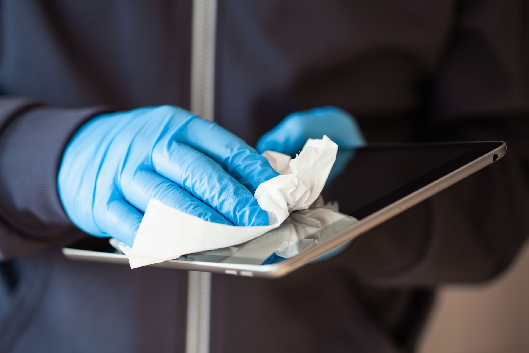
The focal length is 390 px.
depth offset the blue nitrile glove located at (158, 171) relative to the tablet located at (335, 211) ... 45mm.
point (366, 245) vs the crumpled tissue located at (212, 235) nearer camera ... The crumpled tissue located at (212, 235).
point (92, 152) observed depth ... 287mm.
